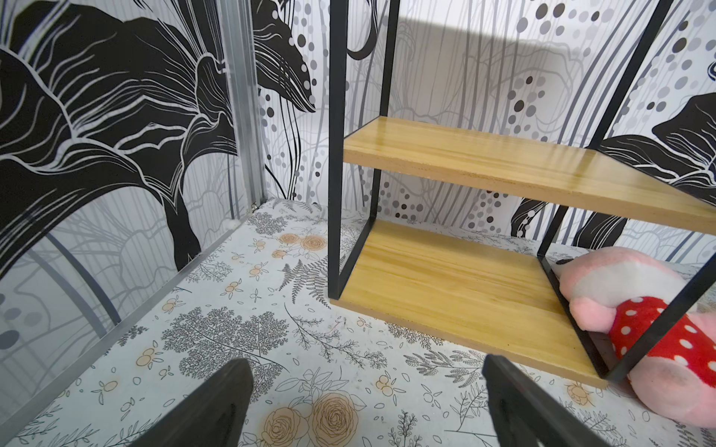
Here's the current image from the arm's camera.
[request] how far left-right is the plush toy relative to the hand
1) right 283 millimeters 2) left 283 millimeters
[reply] 1
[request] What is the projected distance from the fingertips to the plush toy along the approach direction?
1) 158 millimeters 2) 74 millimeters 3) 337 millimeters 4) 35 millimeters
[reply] 1
